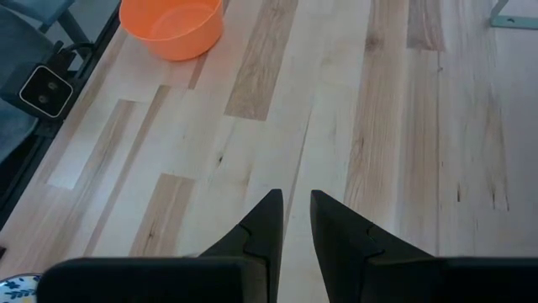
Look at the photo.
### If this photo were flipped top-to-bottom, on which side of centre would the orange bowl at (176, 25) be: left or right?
Left

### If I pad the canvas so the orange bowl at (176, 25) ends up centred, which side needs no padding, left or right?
Right

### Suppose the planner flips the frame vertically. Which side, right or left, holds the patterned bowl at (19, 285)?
Left

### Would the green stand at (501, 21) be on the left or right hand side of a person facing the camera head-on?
Left

